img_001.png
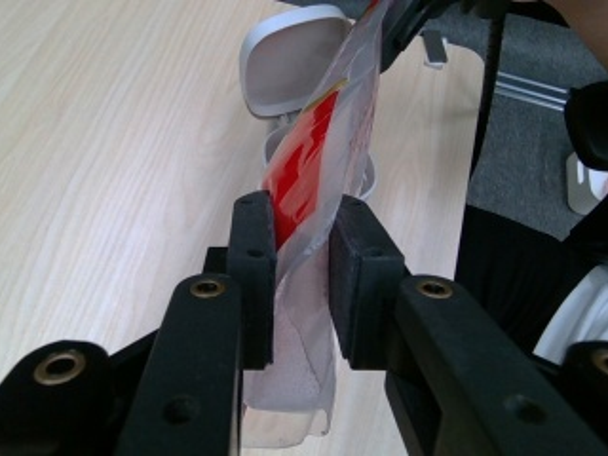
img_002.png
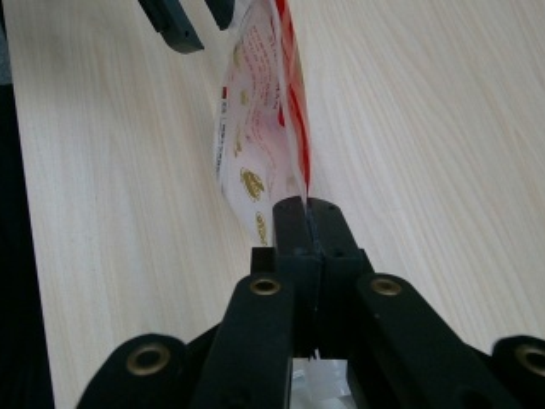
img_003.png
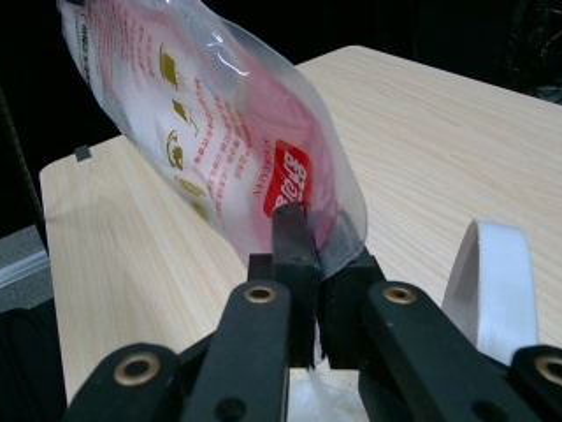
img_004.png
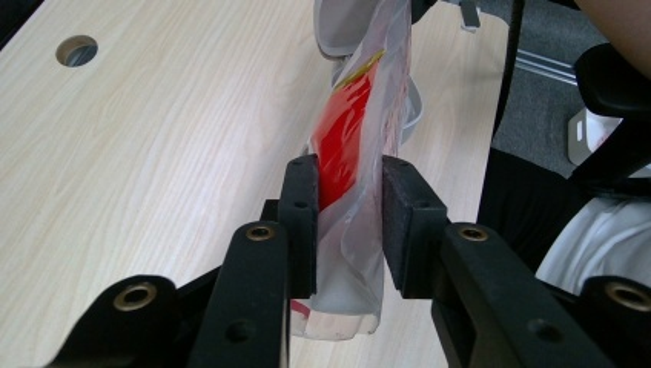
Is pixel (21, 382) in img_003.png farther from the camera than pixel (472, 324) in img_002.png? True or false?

True.

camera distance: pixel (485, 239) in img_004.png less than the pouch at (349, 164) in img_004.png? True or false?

True.

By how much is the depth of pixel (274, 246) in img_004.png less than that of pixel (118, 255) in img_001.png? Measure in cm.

28.2 cm.

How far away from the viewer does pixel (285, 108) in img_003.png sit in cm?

About 10.2 cm.

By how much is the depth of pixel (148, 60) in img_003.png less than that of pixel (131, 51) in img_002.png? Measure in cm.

18.0 cm.

